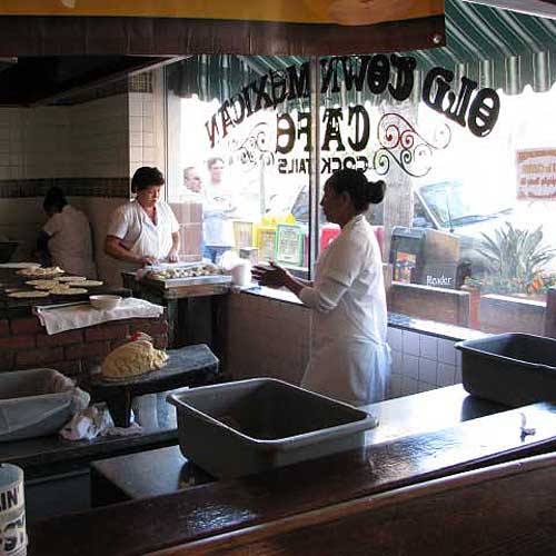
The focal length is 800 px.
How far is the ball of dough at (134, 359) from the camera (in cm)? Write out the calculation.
Edges: (101, 373), (166, 353)
Physical size ≈ 26.2 cm
Apparent size = sqrt((166 - 101)^2 + (373 - 353)^2) = 68 px
Distance from the camera = focal length * physical size / apparent size = 800 * 26.2 / 68 = 308.2 cm
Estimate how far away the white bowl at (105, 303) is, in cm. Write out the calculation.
Edges: (89, 301), (122, 300)
Physical size ≈ 18.1 cm
Apparent size = sqrt((122 - 89)^2 + (301 - 300)^2) = 33 px
Distance from the camera = focal length * physical size / apparent size = 800 * 18.1 / 33 = 438.8 cm
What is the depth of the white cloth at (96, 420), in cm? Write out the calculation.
Edges: (60, 435), (138, 424)
Physical size ≈ 31.3 cm
Apparent size = sqrt((138 - 60)^2 + (435 - 424)^2) = 79 px
Distance from the camera = focal length * physical size / apparent size = 800 * 31.3 / 79 = 317.0 cm
